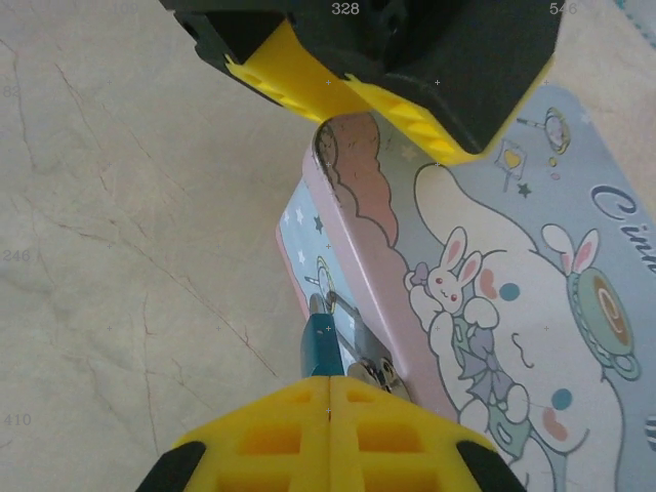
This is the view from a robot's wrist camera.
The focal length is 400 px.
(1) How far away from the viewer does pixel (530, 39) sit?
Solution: 9.0 centimeters.
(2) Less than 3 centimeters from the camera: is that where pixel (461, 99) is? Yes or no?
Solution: No.
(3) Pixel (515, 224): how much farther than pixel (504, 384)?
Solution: 2.1 centimeters.
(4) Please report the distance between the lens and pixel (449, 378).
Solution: 11.1 centimeters.
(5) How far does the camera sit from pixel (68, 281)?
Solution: 15.6 centimeters.
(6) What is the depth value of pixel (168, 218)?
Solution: 17.7 centimeters.
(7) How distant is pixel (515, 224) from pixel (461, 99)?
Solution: 7.0 centimeters.
